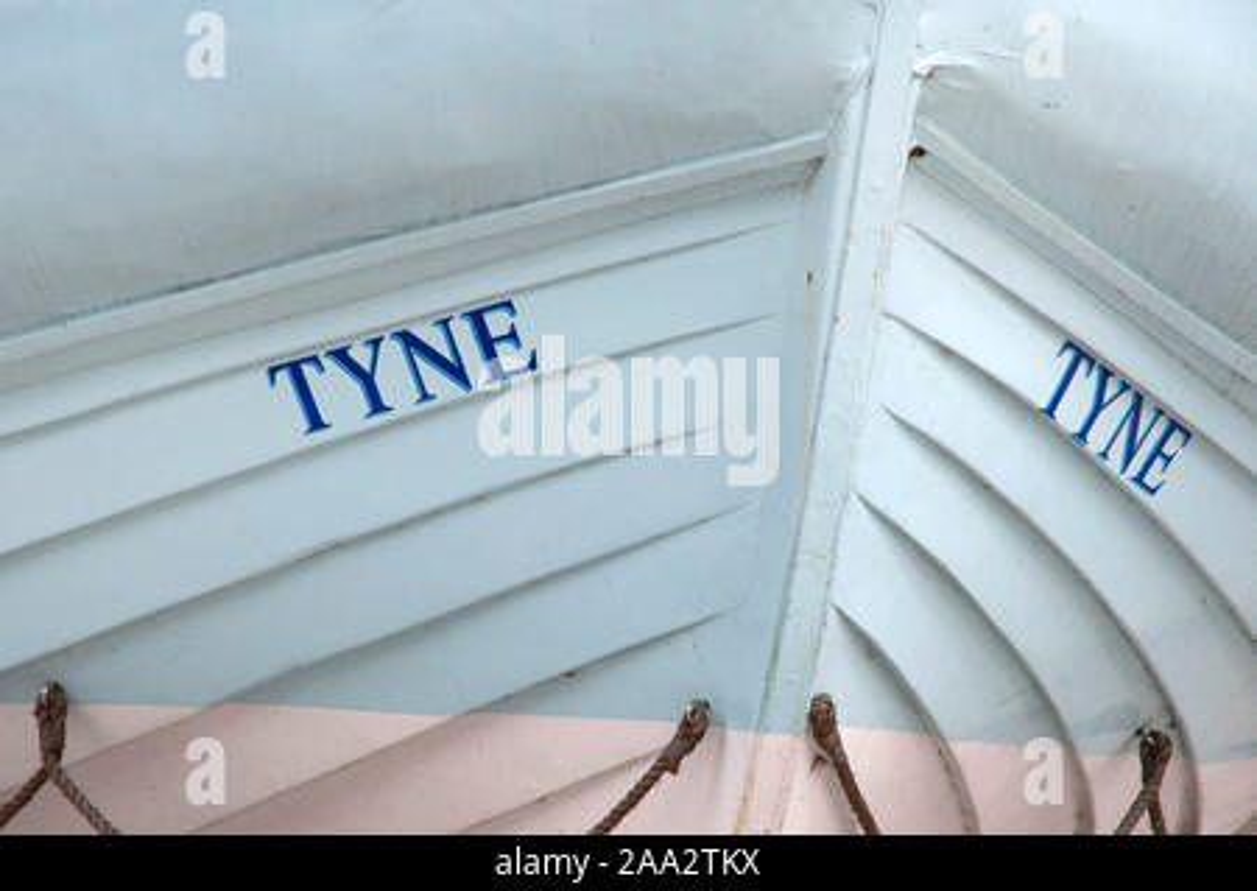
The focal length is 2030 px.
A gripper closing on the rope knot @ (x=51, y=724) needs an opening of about 0.03 meters.
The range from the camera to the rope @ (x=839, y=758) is 2.40 meters.
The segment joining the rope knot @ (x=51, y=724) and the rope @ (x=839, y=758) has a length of 0.91 meters.
